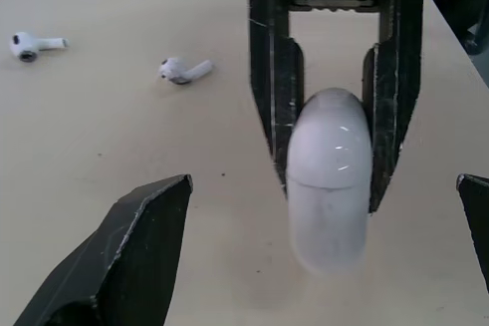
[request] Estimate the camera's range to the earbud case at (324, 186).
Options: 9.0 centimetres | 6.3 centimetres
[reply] 9.0 centimetres
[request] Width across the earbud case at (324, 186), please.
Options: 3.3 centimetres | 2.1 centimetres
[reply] 2.1 centimetres
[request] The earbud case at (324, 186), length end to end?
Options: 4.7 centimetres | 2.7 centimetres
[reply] 4.7 centimetres
